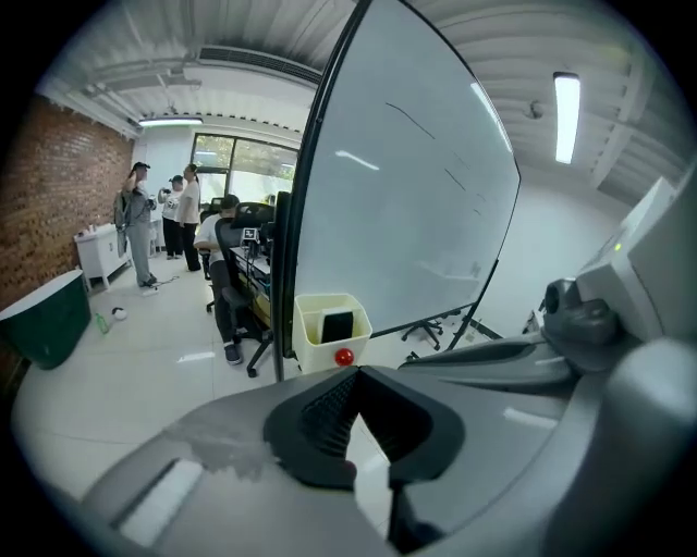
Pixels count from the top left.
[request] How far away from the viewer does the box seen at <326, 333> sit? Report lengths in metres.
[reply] 0.26 m
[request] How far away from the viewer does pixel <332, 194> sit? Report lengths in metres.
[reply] 0.24 m
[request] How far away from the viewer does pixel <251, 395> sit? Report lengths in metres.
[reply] 0.06 m
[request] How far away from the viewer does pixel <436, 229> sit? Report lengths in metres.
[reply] 0.40 m
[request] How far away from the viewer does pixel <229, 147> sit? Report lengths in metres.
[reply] 2.31 m
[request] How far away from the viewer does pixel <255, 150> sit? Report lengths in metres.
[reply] 2.64 m
